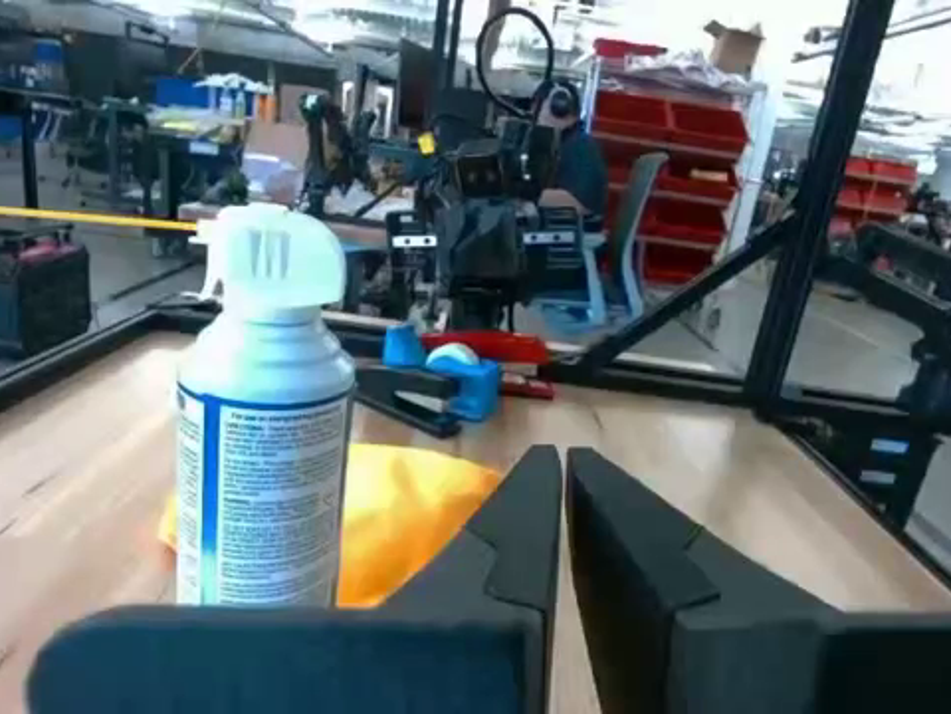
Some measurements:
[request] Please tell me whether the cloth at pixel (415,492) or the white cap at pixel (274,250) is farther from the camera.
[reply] the cloth
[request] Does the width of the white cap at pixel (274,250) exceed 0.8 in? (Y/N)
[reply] Y
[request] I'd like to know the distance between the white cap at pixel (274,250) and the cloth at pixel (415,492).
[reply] 0.230 m
